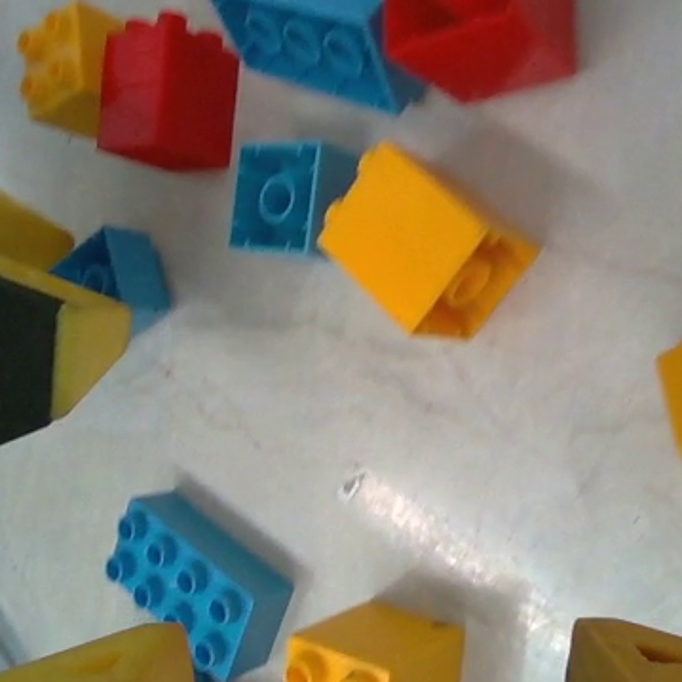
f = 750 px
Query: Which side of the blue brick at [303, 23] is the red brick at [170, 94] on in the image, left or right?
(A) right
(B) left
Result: (B)
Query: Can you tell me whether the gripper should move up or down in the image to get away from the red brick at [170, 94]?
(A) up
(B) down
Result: (B)
